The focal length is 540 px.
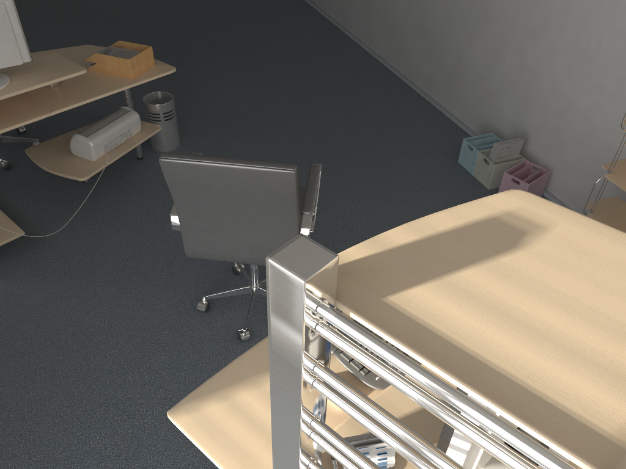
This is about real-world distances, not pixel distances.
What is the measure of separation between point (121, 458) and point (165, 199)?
1737 millimetres

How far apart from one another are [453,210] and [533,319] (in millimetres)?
268

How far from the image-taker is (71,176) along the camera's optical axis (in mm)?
3135

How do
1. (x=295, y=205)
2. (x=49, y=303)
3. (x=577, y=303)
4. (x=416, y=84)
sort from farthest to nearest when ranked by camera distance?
(x=416, y=84), (x=49, y=303), (x=295, y=205), (x=577, y=303)

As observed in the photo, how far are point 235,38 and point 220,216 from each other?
161 inches

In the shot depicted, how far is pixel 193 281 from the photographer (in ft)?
9.50

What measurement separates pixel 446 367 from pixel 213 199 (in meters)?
1.48

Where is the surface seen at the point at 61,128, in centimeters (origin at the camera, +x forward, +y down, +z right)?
(411, -80, -191)

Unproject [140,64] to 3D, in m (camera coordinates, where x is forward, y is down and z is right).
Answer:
(3.14, -0.99, -1.00)

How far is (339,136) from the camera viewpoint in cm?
415

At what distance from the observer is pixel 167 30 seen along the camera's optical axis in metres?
5.80

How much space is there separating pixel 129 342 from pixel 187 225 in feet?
2.50

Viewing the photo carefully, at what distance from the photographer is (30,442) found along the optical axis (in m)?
2.17

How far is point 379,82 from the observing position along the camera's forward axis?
4936 mm

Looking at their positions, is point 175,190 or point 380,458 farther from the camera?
point 175,190

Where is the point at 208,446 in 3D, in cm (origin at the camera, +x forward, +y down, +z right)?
(141, 55, -27)

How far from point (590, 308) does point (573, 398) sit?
178 mm

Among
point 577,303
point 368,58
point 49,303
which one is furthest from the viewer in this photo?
point 368,58

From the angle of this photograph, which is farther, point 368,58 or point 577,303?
point 368,58

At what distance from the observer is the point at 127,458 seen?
6.99 ft

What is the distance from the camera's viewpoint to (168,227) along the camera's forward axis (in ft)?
10.6

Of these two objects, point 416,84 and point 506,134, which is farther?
point 416,84

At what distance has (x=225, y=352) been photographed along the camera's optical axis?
8.36 ft
